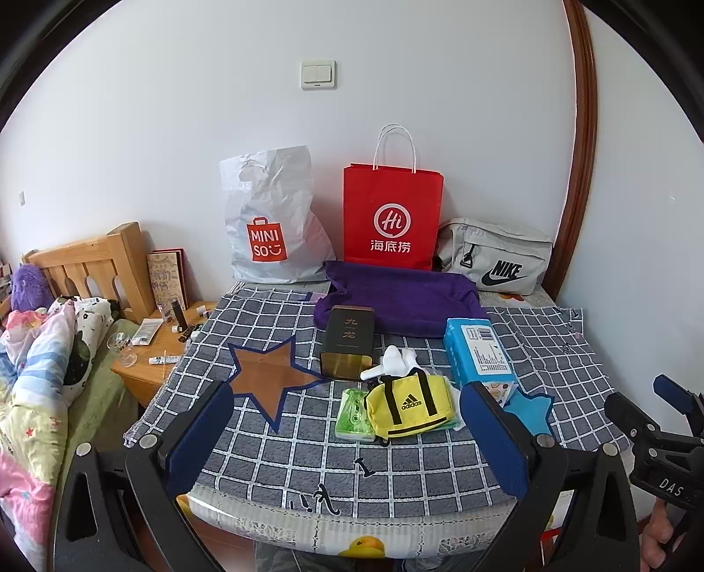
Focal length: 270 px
How far away from the viewer does the cluttered bedside table near <154, 348> sit?
(a) 17.1 cm
(b) 33.8 cm
(c) 132.0 cm
(d) 66.8 cm
-> d
the camera and the green tissue pack near <354, 414> more than 60 cm apart?
(a) Yes
(b) No
-> b
Depth estimate for the grey waist bag near <497, 260>, please.
(a) 61.0 cm
(b) 122.0 cm
-> a
